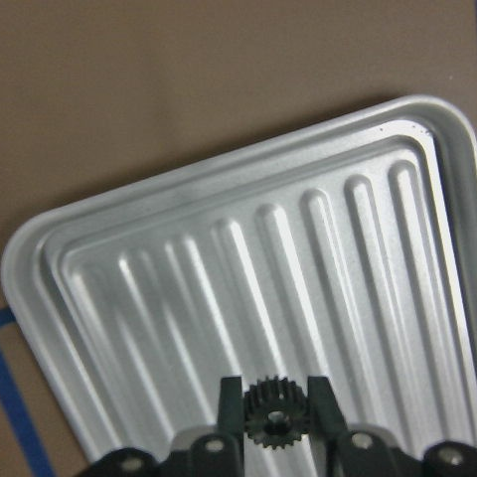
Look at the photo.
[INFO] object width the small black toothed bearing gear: 1.8 centimetres.
